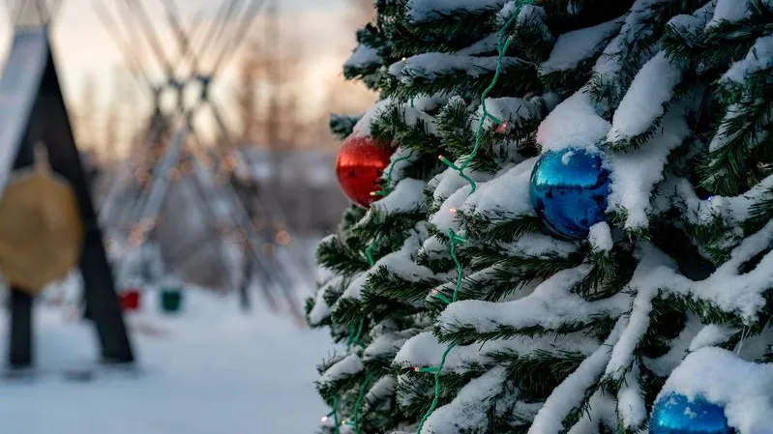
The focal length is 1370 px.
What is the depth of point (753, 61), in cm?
110.7
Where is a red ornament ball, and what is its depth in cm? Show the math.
Position in the image: (362, 168)
Endpoints: (357, 204), (365, 136)
Span in the image = √((365 - 357)² + (204 - 136)²) = 68 px
Actual span ≈ 7.5 cm
Depth = focal length × actual span / span in the image = 1370 × 7.5 / 68 = 151.1 cm
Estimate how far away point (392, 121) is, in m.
1.381
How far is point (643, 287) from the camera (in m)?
1.194
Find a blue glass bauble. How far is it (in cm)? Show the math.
Position in the image: (570, 190)
Endpoints: (567, 148), (573, 238)
Span in the image = √((573 - 567)² + (238 - 148)²) = 90 px
Actual span ≈ 7.9 cm
Depth = focal length × actual span / span in the image = 1370 × 7.9 / 90 = 120.3 cm
